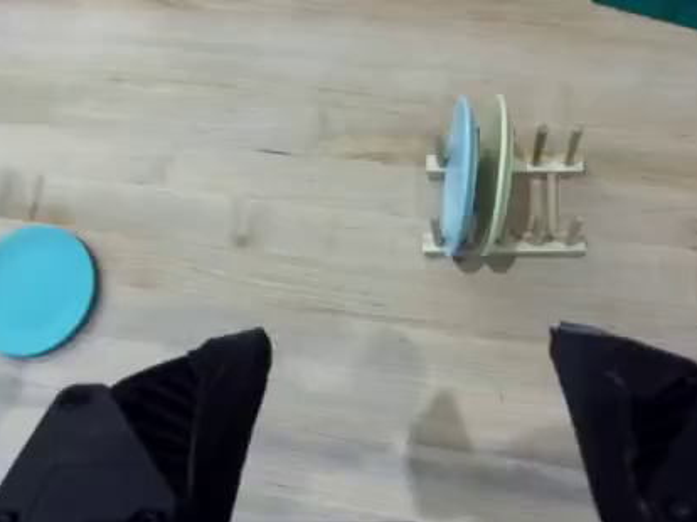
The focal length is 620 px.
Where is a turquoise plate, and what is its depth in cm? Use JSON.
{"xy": [32, 290], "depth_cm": 52.9}
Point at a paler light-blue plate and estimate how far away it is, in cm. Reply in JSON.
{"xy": [460, 169], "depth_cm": 42.5}
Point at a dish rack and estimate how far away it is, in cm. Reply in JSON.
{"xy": [554, 186], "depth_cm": 50.0}
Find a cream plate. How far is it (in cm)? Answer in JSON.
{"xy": [500, 169], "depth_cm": 39.1}
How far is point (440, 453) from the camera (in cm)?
46.7
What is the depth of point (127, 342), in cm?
51.5
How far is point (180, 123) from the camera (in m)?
0.56
